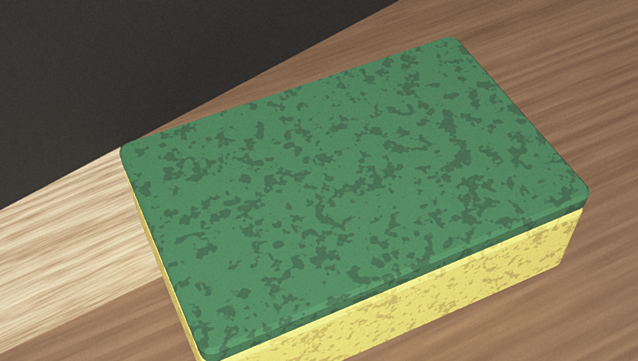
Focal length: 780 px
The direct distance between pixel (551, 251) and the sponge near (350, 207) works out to 59 millimeters.
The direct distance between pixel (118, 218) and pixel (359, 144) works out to 78 millimeters.
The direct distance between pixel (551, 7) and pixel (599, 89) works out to 45 millimeters.
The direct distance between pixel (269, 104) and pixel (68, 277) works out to 75 millimeters.
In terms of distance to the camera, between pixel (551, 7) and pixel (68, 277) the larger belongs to pixel (551, 7).
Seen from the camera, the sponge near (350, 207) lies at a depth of 192 millimeters.
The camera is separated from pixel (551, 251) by 209 millimeters.
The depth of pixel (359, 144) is 205 millimeters.
